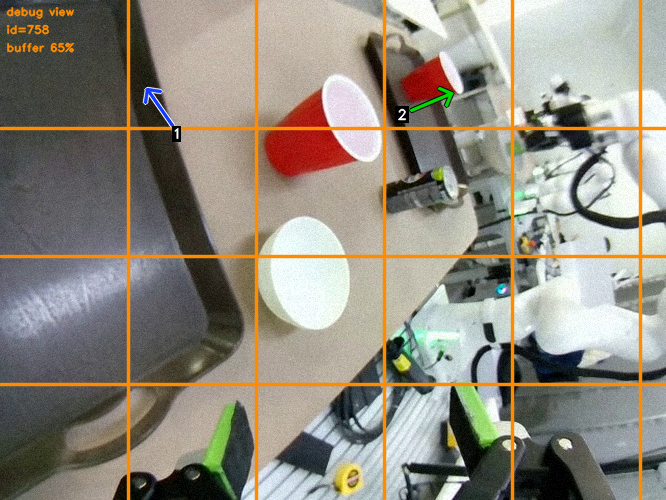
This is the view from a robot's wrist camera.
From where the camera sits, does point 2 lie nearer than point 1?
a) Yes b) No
b) No
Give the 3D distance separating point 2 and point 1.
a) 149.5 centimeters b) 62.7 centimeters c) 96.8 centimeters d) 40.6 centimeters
b) 62.7 centimeters
